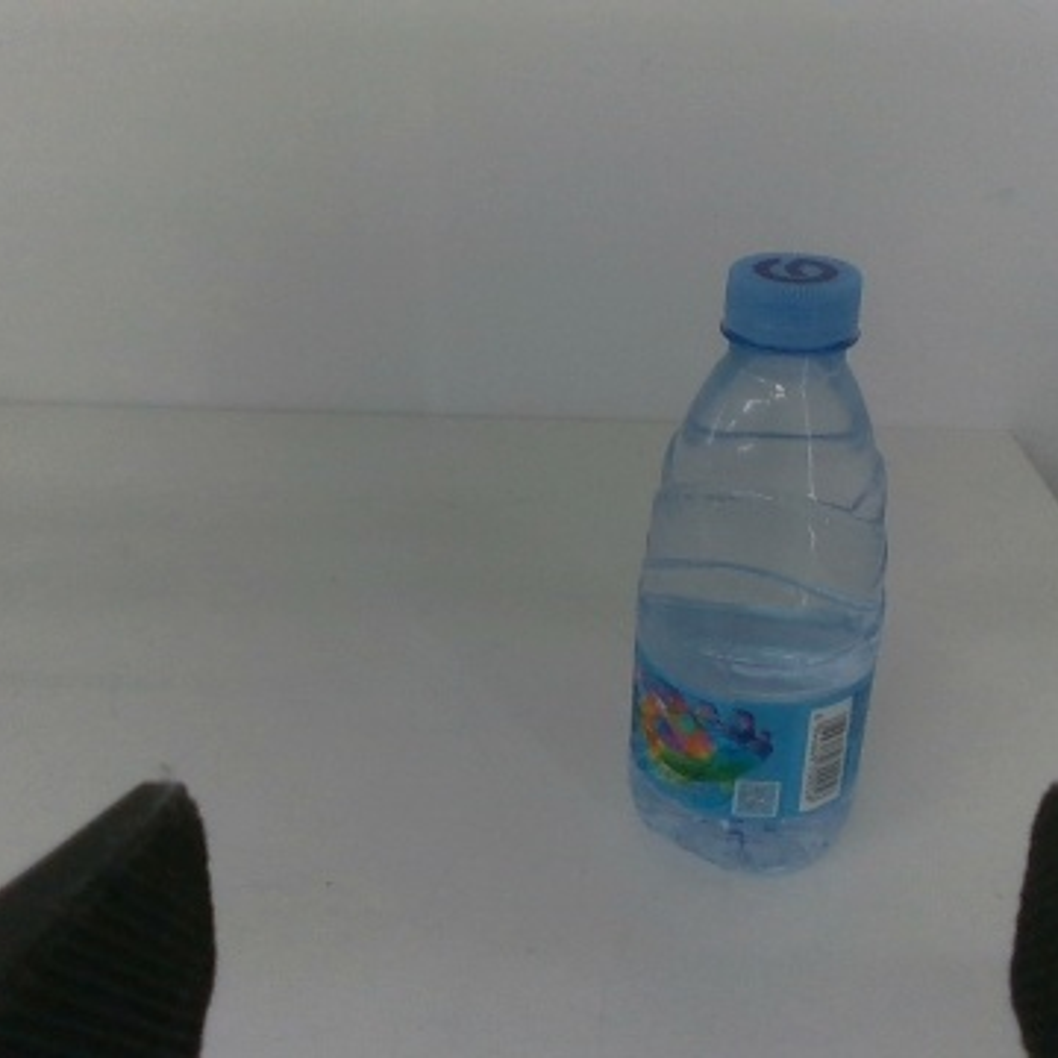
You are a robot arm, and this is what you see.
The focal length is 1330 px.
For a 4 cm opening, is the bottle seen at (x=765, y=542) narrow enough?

No

